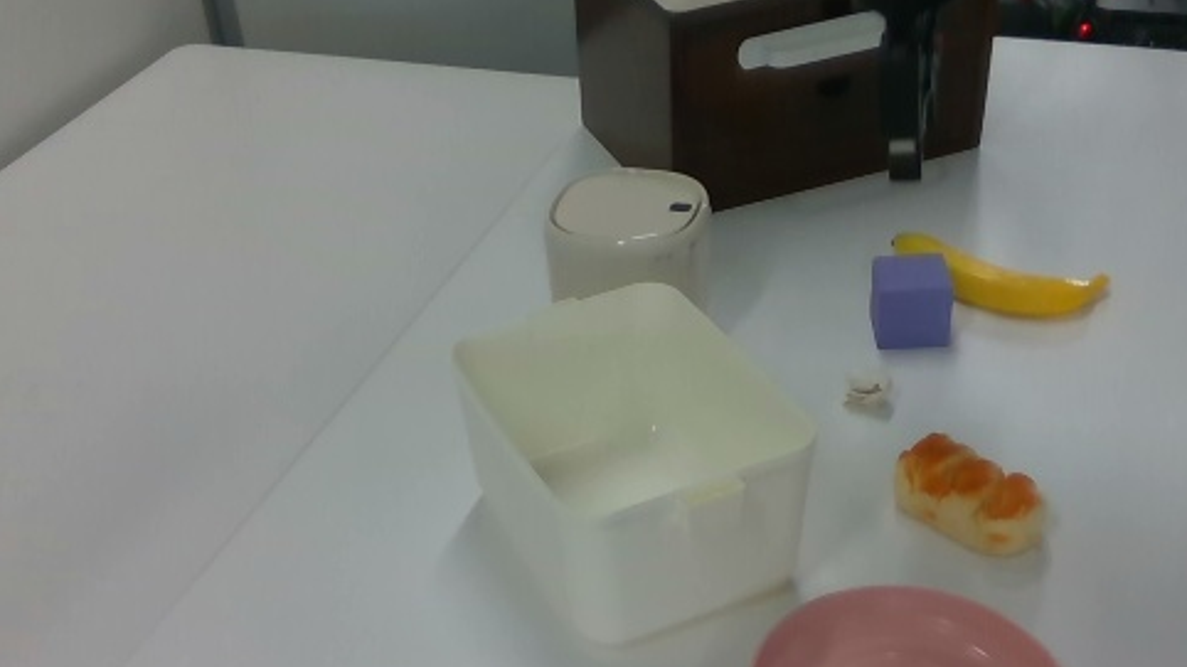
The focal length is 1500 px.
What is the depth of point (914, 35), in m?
0.98
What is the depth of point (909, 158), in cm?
101.7
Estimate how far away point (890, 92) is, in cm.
97.6
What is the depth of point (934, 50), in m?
1.00
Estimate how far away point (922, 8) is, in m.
0.97
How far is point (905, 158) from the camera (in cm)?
101.8
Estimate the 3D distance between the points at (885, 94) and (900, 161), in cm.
5.9
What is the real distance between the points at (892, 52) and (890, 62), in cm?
0.6
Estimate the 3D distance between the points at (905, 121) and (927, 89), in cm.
3.0
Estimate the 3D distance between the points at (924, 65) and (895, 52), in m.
0.04
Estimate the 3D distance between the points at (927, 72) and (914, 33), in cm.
3.1
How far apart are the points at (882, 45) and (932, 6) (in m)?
0.05
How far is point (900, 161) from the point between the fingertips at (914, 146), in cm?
6.0
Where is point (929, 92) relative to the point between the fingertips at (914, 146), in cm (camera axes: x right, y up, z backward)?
-0.7, 2.2, 7.3
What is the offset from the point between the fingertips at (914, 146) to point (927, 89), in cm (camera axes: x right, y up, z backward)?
-0.9, 2.4, 7.3
